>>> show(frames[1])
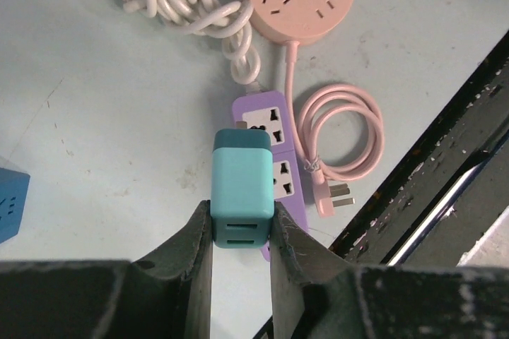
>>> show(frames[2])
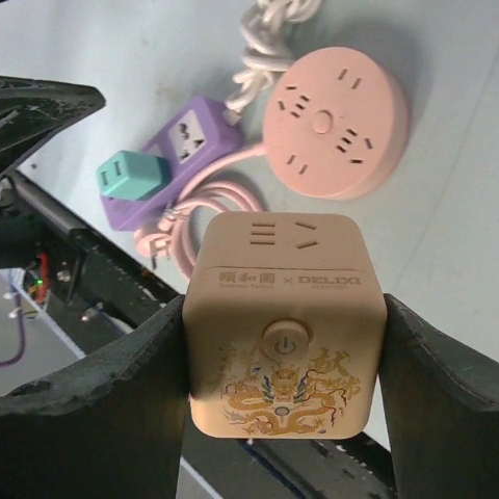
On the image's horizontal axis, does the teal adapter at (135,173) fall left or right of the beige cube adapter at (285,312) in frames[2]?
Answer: left
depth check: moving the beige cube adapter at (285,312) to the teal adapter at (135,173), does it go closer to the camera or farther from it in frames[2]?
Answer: farther
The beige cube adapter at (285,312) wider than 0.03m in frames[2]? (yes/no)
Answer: yes
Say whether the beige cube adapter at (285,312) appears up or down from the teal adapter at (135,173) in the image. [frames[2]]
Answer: down
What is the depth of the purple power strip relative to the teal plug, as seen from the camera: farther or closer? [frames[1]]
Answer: farther
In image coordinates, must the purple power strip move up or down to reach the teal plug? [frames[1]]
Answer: down
